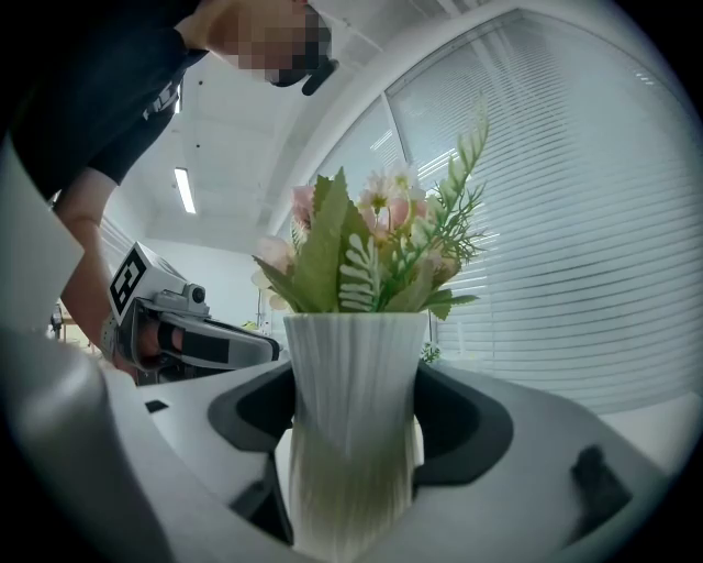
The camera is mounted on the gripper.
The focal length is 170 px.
Operator: Which is nearer to us in this shot, the spot at (267, 143) or the spot at (243, 208)?
Robot: the spot at (267, 143)
Operator: Given the spot at (221, 252) and the spot at (315, 161), return the one closer to the camera.
Robot: the spot at (315, 161)
Operator: Work out how far the spot at (452, 350) is from the camera's viewpoint.
Robot: around 39 cm
